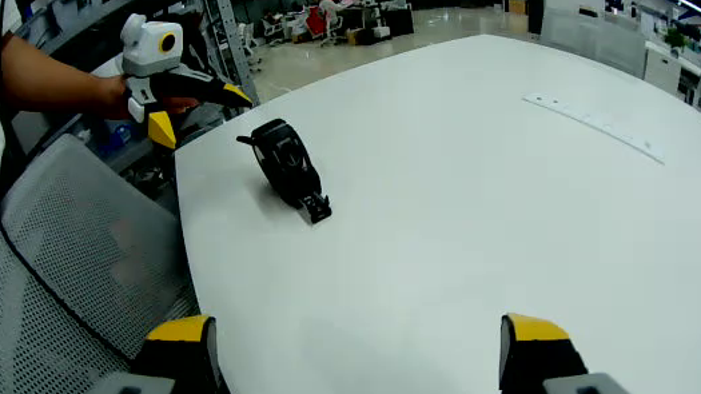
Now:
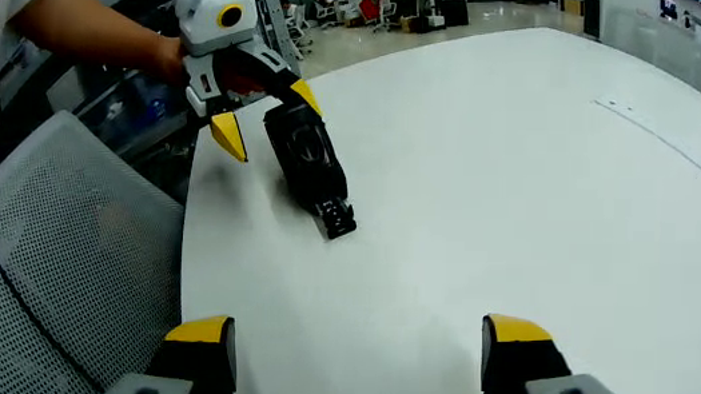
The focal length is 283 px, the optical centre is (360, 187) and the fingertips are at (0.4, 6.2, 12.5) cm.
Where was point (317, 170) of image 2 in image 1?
[296, 173]
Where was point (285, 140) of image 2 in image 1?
[271, 151]
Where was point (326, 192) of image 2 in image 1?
[306, 190]
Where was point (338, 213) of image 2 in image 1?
[316, 204]
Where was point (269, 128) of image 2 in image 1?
[255, 143]
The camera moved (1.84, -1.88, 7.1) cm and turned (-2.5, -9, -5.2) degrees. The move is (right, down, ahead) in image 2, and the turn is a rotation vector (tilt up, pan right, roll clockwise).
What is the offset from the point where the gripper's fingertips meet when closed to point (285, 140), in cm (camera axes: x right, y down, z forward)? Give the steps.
In image 1: (271, 151)
Lens distortion: small
Without the rotation = (271, 151) rotated by (2.5, 9, 5.2) degrees = (321, 134)
Disparity in x = 321 - 285 = 36 px
Pixels from centre = 321 - 360 = -39 px
Depth = (focal length * move right - pixels from centre * move ahead) / disparity = (283 * 1.84 - (-39) * 7.1) / 36 = (520.72 - (-276.9)) / 36 = 797.62 / 36 = 22.2 cm
Right of the camera ≈ -6.1 cm
Down from the camera ≈ -3.8 cm
Offset = (right, down, depth) - fingertips = (-6.1, -3.8, 22.2) - (0.4, 6.2, 12.5) = (-6.5, -10.0, 9.7) cm
Is that point where the fingertips would close? no
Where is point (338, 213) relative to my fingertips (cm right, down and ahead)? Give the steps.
In image 1: (316, 204)
Lens distortion: small
Without the rotation = (316, 204) rotated by (2.5, 9, 5.2) degrees = (360, 189)
Disparity in y = 189 - 213 = -24 px
Pixels from centre = 189 - 187 = 2 px
Depth = (focal length * move down - pixels from centre * move ahead) / disparity = (283 * (-1.88) - 2 * 7.1) / (-24) = (-532.04 - 14.2) / (-24) = -546.24 / (-24) = 22.8 cm
Right of the camera = (x - centre x) * depth / focal length = (338 - 360) * 22.8 / 283 = -1.8 cm
Down from the camera = (y - centre y) * depth / focal length = (213 - 187) * 22.8 / 283 = 2.1 cm
Offset = (right, down, depth) - fingertips = (-1.8, 2.1, 22.8) - (0.4, 6.2, 12.5) = (-2.2, -4.1, 10.3) cm
Is that point where the fingertips would close? no
